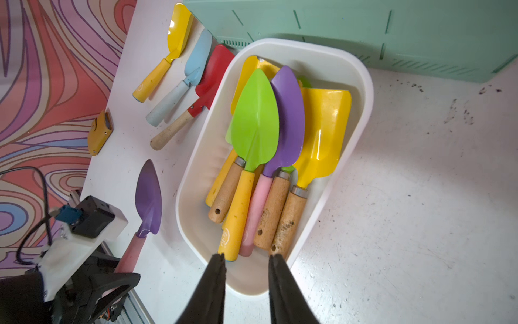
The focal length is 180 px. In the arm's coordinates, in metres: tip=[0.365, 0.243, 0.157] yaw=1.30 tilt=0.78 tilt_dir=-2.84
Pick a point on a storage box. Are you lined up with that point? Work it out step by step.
Storage box: pixel (367, 93)
Where the gripper would land if lowered straight down: (307, 225)
Offset right in the picture ≈ 0.067 m
Offset up in the picture ≈ 0.111 m
Picture right, in the arm's axes = (cos(yaw), sin(yaw)) = (cos(1.30), sin(1.30)) = (0.267, 0.964)
Picture up, in the arm's axes = (-sin(yaw), cos(yaw)) = (-0.964, 0.267)
Move = offset right * picture right + offset up * picture up = 0.067 * (0.267, 0.964) + 0.111 * (-0.964, 0.267) = (-0.089, 0.094) m
New position = tip + move = (0.365, 0.243) + (-0.089, 0.094) = (0.276, 0.337) m
Length of the move = sqrt((-0.089)^2 + 0.094^2) = 0.129 m
Lined up (within 0.02 m)? 0.129 >= 0.02, so no
